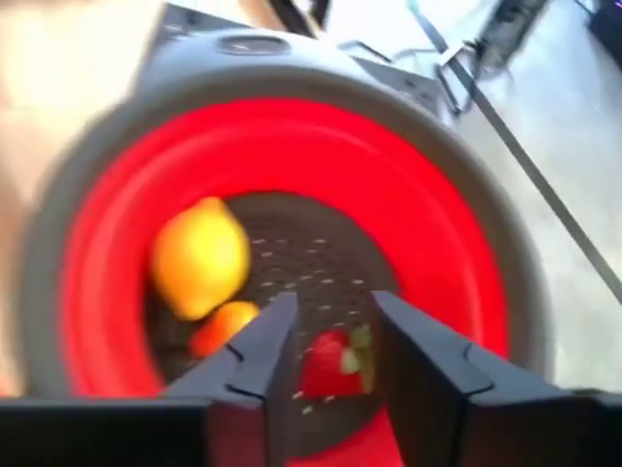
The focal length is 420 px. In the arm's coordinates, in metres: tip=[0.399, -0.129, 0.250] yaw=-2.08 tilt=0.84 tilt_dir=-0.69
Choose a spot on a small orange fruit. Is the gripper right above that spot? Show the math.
Small orange fruit: at (222, 323)
Going straight down, the gripper lands at: (251, 400)
Gap right in the picture ≈ -0.030 m
Gap up in the picture ≈ 0.015 m
Picture right, in the arm's axes = (cos(yaw), sin(yaw)) = (cos(-2.08), sin(-2.08)) = (-0.487, -0.873)
Picture up, in the arm's axes = (-sin(yaw), cos(yaw)) = (0.873, -0.487)
Move = gap right * picture right + gap up * picture up = -0.030 * (-0.487, -0.873) + 0.015 * (0.873, -0.487) = (0.028, 0.019) m
Target = tip + move = (0.399, -0.129) + (0.028, 0.019) = (0.427, -0.110) m
Distance to move = sqrt(0.028^2 + 0.019^2) = 0.034 m
Lined up (within 0.02 m)? 0.034 >= 0.02, so no
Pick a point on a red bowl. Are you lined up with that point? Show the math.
Red bowl: at (99, 280)
Going straight down, the gripper lands at: (251, 400)
Gap right in the picture ≈ -0.078 m
Gap up in the picture ≈ 0.023 m
Picture right, in the arm's axes = (cos(yaw), sin(yaw)) = (cos(-2.08), sin(-2.08)) = (-0.487, -0.873)
Picture up, in the arm's axes = (-sin(yaw), cos(yaw)) = (0.873, -0.487)
Move = gap right * picture right + gap up * picture up = -0.078 * (-0.487, -0.873) + 0.023 * (0.873, -0.487) = (0.058, 0.057) m
Target = tip + move = (0.399, -0.129) + (0.058, 0.057) = (0.457, -0.072) m
Distance to move = sqrt(0.058^2 + 0.057^2) = 0.081 m
Lined up (within 0.02 m)? 0.081 >= 0.02, so no
